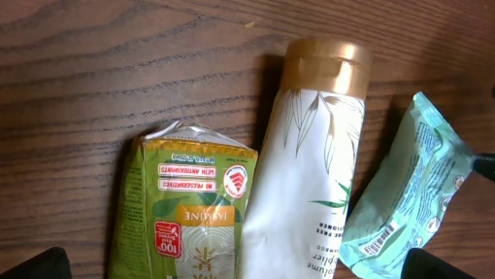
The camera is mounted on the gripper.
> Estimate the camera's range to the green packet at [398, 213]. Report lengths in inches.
8.2
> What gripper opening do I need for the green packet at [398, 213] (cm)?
5.7
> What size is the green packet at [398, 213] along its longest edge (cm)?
12.5
